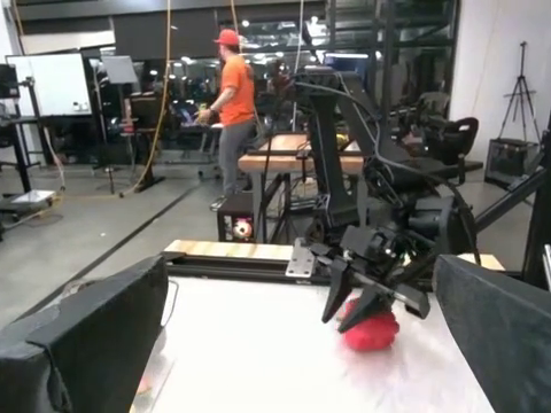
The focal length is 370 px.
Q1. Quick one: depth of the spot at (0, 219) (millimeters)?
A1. 3342 millimeters

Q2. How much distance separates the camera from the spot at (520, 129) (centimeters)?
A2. 389.0 centimeters

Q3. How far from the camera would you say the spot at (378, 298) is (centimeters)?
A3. 50.5 centimeters

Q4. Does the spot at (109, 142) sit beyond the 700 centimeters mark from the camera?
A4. No

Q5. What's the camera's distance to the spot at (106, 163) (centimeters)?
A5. 465.1 centimeters

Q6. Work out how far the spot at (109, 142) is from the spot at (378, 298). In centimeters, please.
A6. 476.5 centimeters

